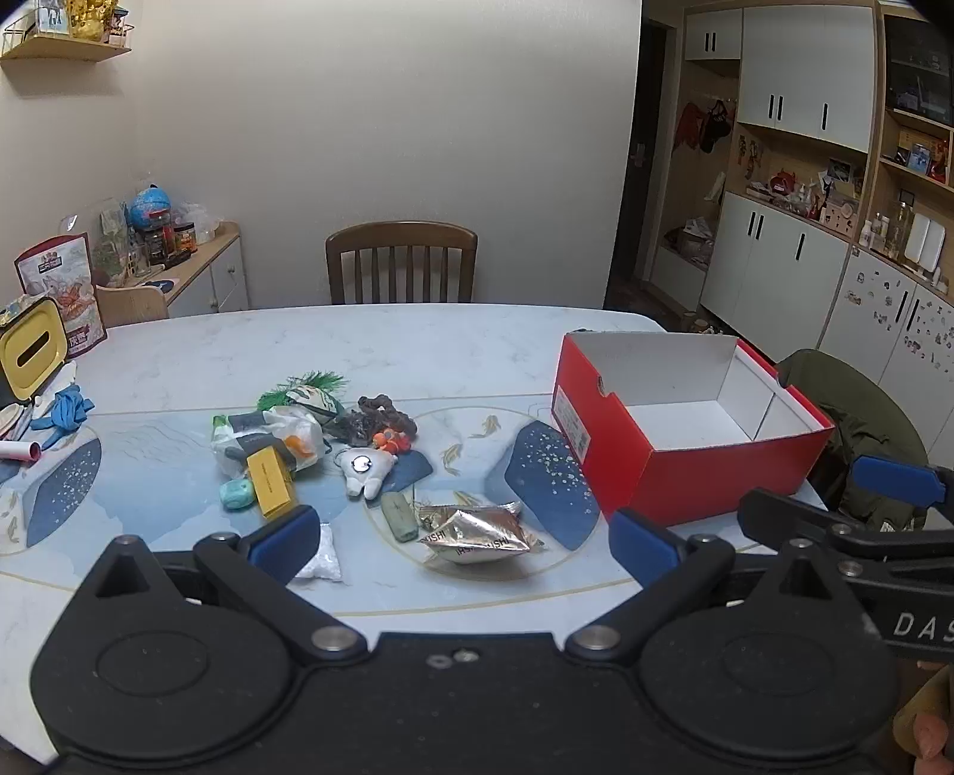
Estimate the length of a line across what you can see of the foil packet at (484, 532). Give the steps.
Physical size ≈ 8.2 cm
Edge pixels: (425, 535), (527, 531)
Size in the image = √((527 − 425)² + (535 − 531)²) = 102 px
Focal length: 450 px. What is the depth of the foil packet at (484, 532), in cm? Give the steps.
Distance = focal length × physical size / size in the image = 450 × 8.2 / 102 = 36.2 cm
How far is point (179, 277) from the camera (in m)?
0.845
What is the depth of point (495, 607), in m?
0.330
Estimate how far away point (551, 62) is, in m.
1.070
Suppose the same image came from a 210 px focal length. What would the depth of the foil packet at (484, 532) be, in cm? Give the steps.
Distance = focal length × physical size / size in the image = 210 × 8.2 / 102 = 16.9 cm
